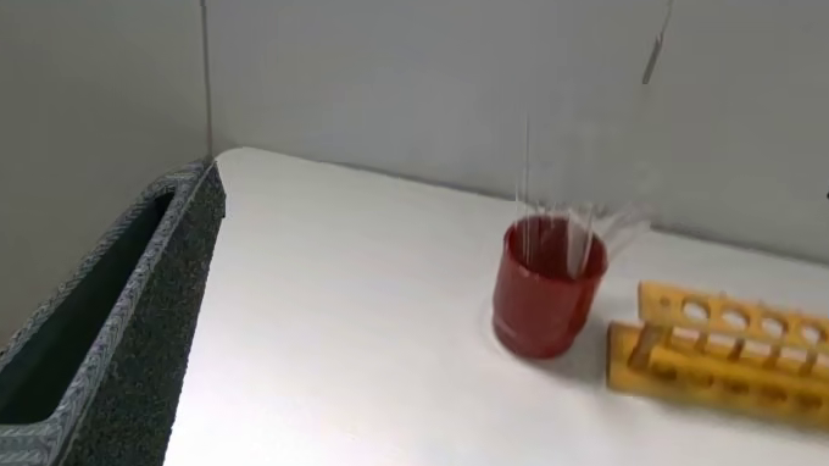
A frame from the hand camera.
the red cup at (544, 300) actual length (centimeters): 11.3
